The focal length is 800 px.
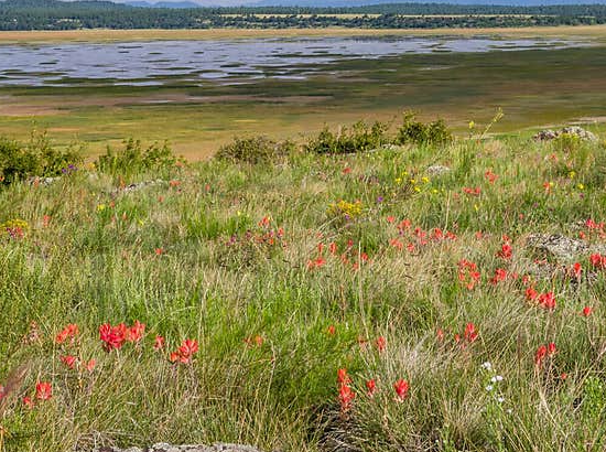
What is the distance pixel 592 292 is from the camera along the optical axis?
4413 mm

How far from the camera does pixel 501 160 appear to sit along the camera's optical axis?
11.0 meters

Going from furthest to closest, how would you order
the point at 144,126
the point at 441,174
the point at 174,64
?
the point at 174,64, the point at 144,126, the point at 441,174

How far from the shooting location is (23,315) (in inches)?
144

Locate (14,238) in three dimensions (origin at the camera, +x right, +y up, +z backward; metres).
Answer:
(-2.21, -0.10, -6.27)

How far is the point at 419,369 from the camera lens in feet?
9.98

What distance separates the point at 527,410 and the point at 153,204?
6.27m

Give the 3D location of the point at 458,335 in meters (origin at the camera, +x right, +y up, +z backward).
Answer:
(0.69, -0.48, -3.54)

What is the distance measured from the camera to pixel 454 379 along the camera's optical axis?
9.93 ft

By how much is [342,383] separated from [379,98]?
47.4 m

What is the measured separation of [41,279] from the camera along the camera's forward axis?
13.8 feet

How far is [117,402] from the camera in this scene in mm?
2985

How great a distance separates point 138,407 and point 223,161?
39.3 feet

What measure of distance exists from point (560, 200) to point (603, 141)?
267 inches

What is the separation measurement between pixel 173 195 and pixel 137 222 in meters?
1.85

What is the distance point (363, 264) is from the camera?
510 cm

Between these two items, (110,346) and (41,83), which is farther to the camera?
(41,83)

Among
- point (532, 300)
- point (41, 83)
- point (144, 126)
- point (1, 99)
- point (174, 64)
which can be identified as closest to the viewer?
point (532, 300)

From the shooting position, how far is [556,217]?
23.3 feet

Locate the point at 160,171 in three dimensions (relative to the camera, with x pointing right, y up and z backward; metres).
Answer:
(-2.37, 0.91, -13.44)

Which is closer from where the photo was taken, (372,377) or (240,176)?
(372,377)

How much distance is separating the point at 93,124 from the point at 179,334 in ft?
126
